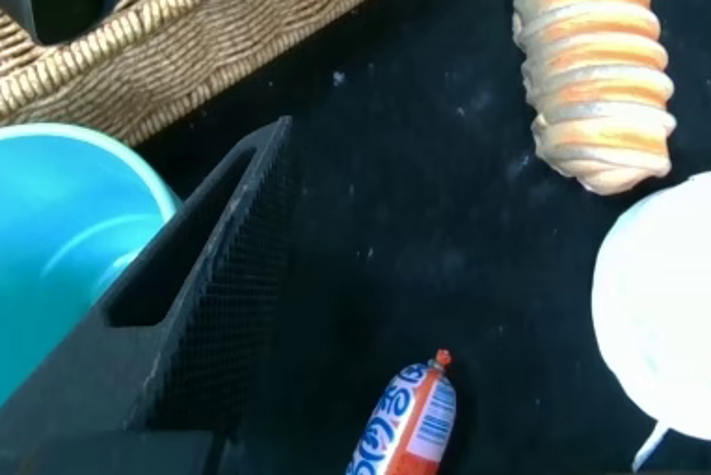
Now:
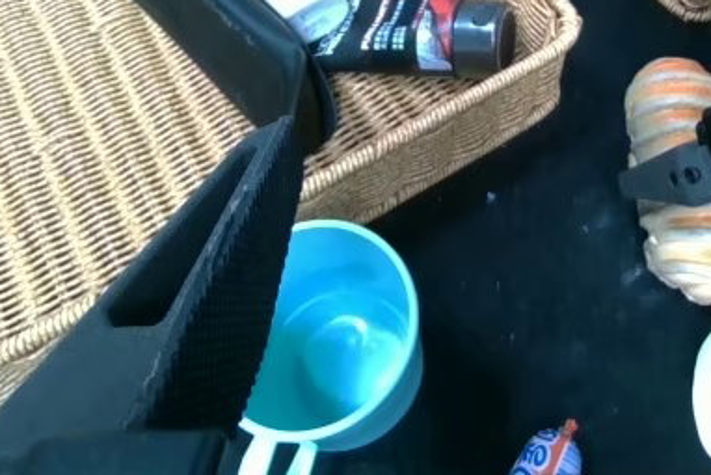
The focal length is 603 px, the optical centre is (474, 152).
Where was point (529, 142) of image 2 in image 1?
[387, 5]
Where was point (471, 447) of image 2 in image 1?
[322, 394]
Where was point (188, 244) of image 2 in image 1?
on the gripper
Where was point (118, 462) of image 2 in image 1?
on the gripper
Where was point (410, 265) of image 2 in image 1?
hidden
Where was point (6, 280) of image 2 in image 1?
out of view
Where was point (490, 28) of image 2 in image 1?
out of view
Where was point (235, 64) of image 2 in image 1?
out of view
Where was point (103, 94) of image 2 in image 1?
out of view
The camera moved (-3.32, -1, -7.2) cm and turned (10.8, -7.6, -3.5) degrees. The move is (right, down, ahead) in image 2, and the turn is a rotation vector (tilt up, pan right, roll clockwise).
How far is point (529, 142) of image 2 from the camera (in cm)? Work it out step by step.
Same point in image 1: (387, 5)
Lens distortion: small
With the camera's turn undone = (387, 5) rotated by (-10.8, 7.6, 3.5) degrees = (474, 120)
Disparity in x = 474 - 529 = -55 px
Pixels from centre = 474 - 474 = 0 px
Depth = (focal length * move right - pixels from centre * move ahead) / disparity = (603 * (-3.32) - 0 * (-7.2)) / (-55) = (-2001.96 - 0) / (-55) = -2001.96 / (-55) = 36.4 cm
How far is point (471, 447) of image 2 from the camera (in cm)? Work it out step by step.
Same point in image 1: (322, 394)
Lens distortion: small
With the camera's turn undone = (322, 394) rotated by (-10.8, 7.6, 3.5) degrees = (375, 521)
Disparity in x = 375 - 471 = -96 px
Pixels from centre = 375 - 474 = -99 px
Depth = (focal length * move right - pixels from centre * move ahead) / disparity = (603 * (-3.32) - (-99) * (-7.2)) / (-96) = (-2001.96 - 712.8) / (-96) = -2714.76 / (-96) = 28.3 cm
